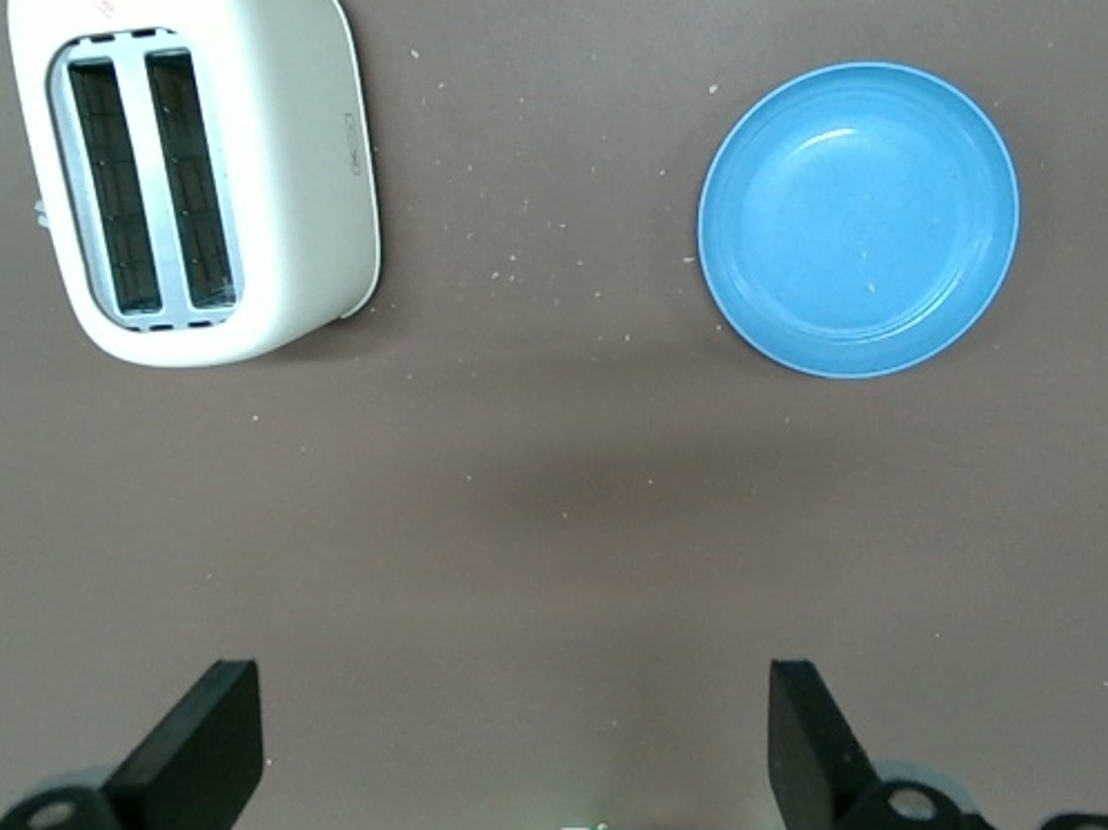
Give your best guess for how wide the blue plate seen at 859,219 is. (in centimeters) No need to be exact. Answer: 20 centimeters
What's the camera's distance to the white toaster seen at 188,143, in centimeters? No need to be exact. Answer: 45 centimeters
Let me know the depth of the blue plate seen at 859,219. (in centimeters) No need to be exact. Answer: 56 centimeters
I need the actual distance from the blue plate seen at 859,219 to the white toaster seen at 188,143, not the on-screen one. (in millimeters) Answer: 404 millimeters
